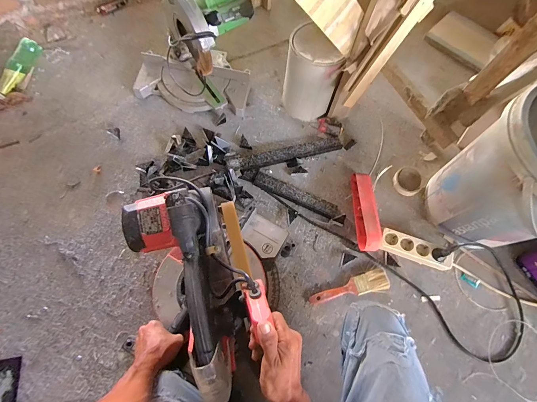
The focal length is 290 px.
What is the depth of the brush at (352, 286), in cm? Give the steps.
Edge pixels: (309, 298), (390, 282)
True size across the view ≈ 22.4 cm
Size in the image = √((390 − 309)² + (298 − 282)²) = 83 px
Depth = focal length × true size ÷ size in the image = 290 × 22.4 ÷ 83 = 78.3 cm
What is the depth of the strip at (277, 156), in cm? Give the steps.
Edge pixels: (226, 165), (341, 142)
True size across the view ≈ 37.2 cm
Size in the image = √((341 − 226)² + (165 − 142)²) = 117 px
Depth = focal length × true size ÷ size in the image = 290 × 37.2 ÷ 117 = 92.2 cm
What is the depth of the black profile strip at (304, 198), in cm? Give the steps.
Edge pixels: (255, 177), (345, 217)
True size across the view ≈ 29.8 cm
Size in the image = √((345 − 255)² + (217 − 177)²) = 98 px
Depth = focal length × true size ÷ size in the image = 290 × 29.8 ÷ 98 = 88.2 cm
